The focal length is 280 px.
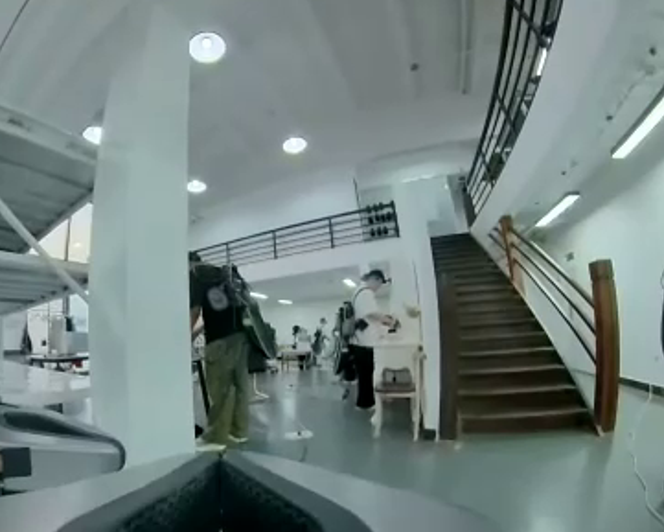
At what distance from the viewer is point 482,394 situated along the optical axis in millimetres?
2436

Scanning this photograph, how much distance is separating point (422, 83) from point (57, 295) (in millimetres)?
6657

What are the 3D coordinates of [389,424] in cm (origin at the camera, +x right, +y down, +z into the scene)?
(63.6, 149.1, 255.5)

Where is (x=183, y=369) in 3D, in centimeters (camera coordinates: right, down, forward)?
(-45.3, 32.3, 74.1)

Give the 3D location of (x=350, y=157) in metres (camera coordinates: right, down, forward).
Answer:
(0.541, -2.694, 7.150)

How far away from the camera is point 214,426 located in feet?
5.887

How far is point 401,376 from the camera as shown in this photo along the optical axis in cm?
263.8

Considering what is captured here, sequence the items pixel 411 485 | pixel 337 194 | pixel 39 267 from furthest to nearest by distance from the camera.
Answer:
pixel 337 194 → pixel 411 485 → pixel 39 267

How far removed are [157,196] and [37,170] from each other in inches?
25.16

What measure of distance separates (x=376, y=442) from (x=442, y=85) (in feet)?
20.756

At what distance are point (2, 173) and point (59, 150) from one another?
1.155ft

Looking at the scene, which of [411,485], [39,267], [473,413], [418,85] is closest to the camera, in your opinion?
[39,267]

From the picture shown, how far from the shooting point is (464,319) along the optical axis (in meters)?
3.556

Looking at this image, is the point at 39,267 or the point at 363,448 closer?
the point at 39,267

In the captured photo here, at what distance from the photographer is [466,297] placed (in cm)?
398.7

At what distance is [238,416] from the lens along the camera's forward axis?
1.963 metres

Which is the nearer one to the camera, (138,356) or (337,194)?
(138,356)

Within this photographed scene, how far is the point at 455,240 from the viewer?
5.793 metres

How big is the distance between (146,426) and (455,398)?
90.04 inches

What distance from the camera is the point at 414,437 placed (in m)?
2.138

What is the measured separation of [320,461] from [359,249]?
5106mm

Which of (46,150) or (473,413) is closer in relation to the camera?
(46,150)

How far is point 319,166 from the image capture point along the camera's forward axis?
24.292 ft
